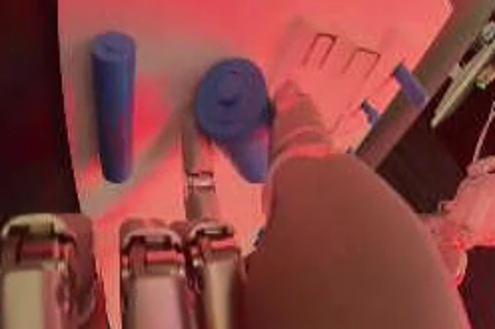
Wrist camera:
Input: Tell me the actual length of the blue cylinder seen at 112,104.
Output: 4.8 centimetres
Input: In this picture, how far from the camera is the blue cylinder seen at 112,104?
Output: 7.8 centimetres
